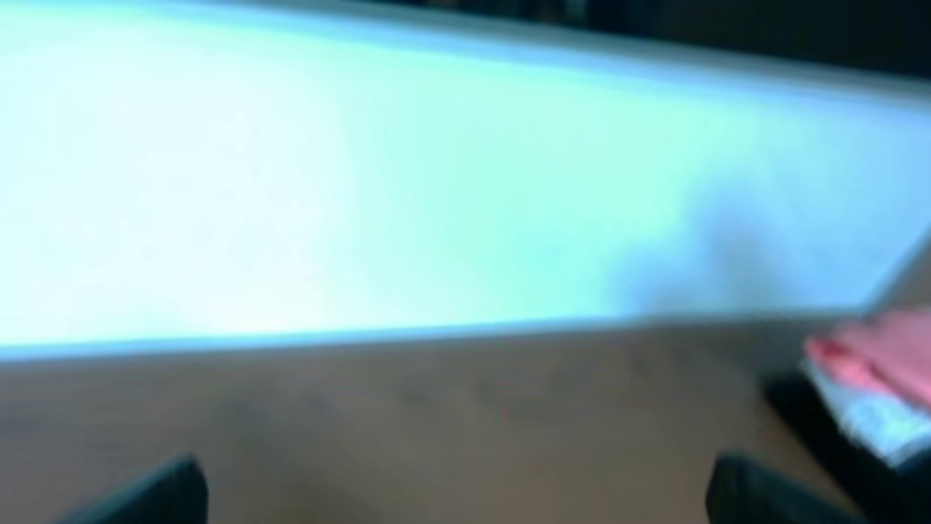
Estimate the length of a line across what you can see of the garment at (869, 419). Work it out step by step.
Real size ≈ 6.4 cm
Edge pixels: (857, 443), (883, 393)
Size in pixels = sqrt((883 - 857)^2 + (443 - 393)^2) = 56 px
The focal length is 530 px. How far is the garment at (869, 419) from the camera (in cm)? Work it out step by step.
Distance from the camera = focal length * real size / size in pixels = 530 * 6.4 / 56 = 60.6 cm
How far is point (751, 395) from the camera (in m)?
0.739
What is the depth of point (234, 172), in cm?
52.0
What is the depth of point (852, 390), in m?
0.611
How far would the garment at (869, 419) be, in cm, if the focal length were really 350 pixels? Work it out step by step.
Distance from the camera = focal length * real size / size in pixels = 350 * 6.4 / 56 = 40.0 cm
